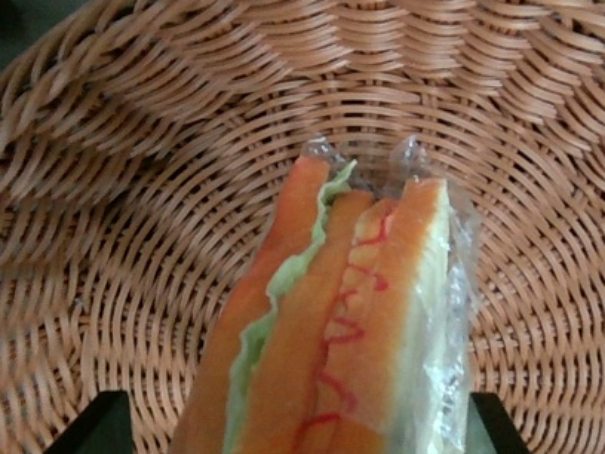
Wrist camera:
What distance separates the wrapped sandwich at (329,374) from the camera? around 4.5 inches
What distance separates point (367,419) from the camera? around 4.2 inches
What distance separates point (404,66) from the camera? around 7.5 inches
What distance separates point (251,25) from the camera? around 6.7 inches
